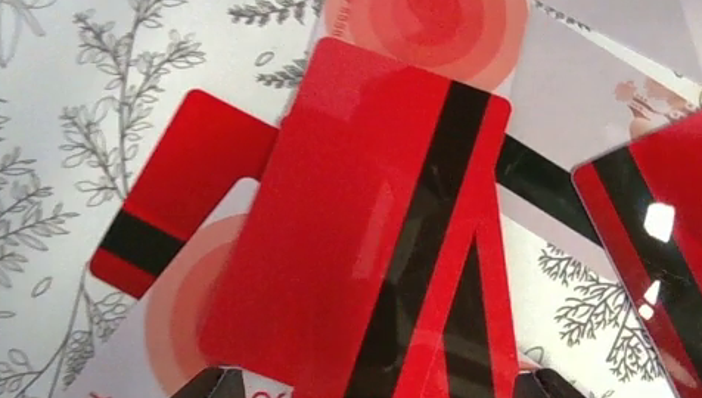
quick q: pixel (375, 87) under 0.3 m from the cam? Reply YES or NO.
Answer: YES
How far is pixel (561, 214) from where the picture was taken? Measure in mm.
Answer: 164 mm
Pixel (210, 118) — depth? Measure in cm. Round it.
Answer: 17 cm
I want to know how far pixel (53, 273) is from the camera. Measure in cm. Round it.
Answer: 16 cm
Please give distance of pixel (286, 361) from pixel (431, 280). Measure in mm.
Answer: 40 mm
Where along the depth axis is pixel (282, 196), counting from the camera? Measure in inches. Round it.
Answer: 6 in
